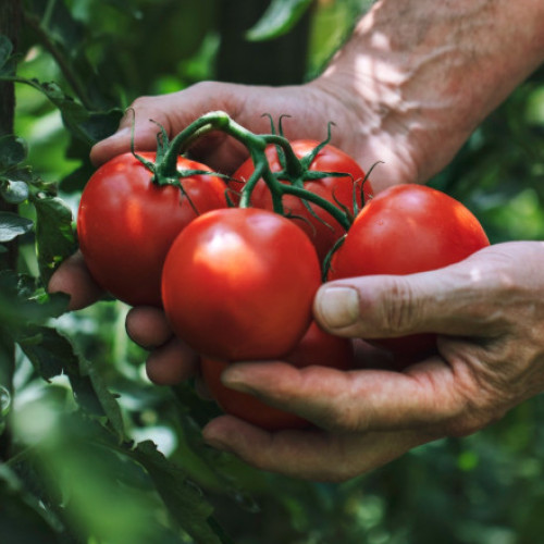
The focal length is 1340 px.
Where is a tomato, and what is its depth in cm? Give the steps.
Pixel: (407, 243)
Edges: (370, 341), (442, 193)
Apparent size = sqrt((442 - 370)^2 + (341 - 193)^2) = 165 px
Physical size: about 7.0 cm
Distance = focal length * physical size / apparent size = 1340 * 7.0 / 165 = 56.8 cm
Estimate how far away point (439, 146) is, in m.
0.821
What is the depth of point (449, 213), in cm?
57.4
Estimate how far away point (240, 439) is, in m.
0.581
